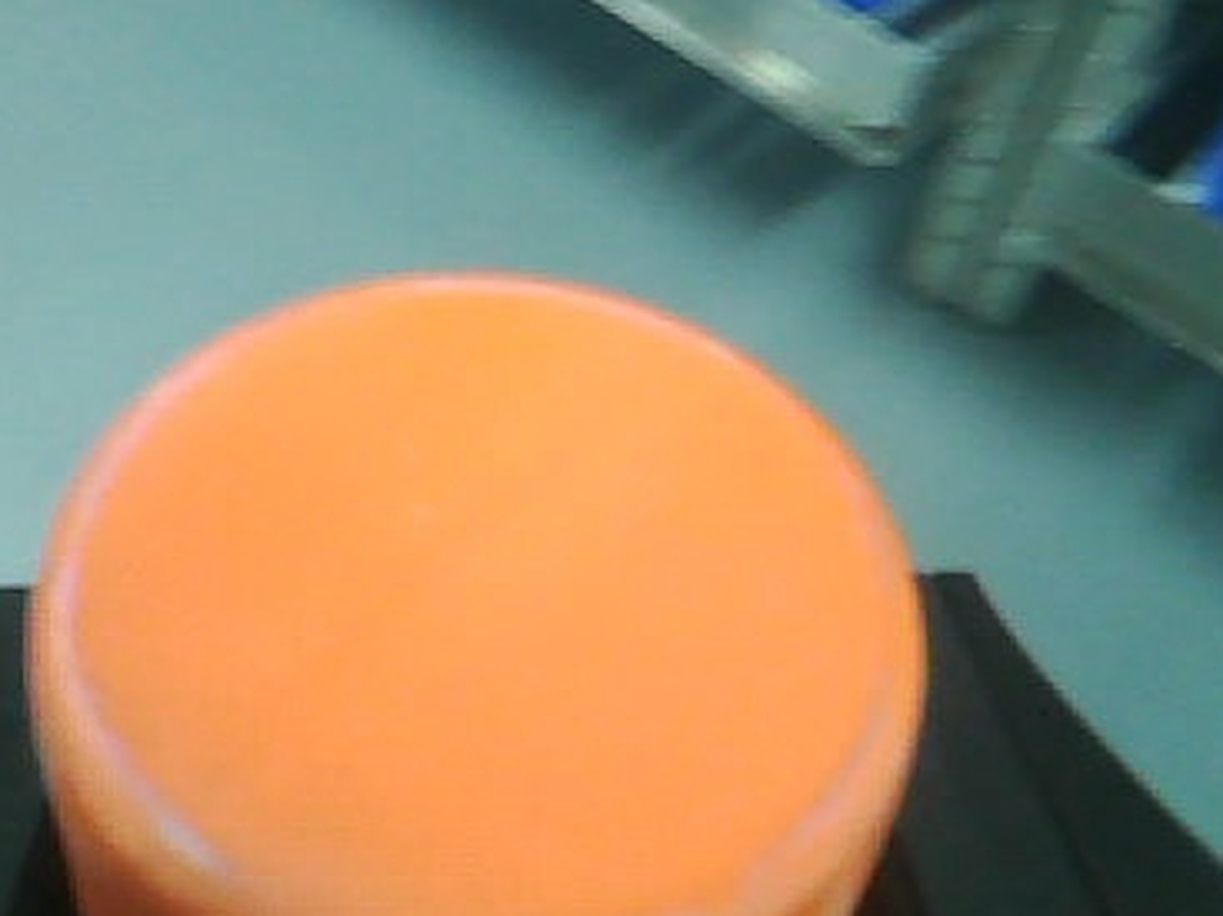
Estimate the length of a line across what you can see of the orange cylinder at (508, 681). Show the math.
Actual span ≈ 4.8 cm
Endpoints: (31, 681), (924, 681)
Span in the image = 924 - 31 = 893 px
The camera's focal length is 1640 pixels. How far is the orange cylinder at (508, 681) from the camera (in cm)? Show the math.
Depth = focal length · actual span / span in the image = 1640 · 4.8 / 893 = 8.8 cm
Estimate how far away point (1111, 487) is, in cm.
133.7
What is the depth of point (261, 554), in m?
0.093
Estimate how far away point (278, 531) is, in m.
0.095
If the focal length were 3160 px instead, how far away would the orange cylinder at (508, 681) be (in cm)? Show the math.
Depth = focal length · actual span / span in the image = 3160 · 4.8 / 893 = 17.0 cm
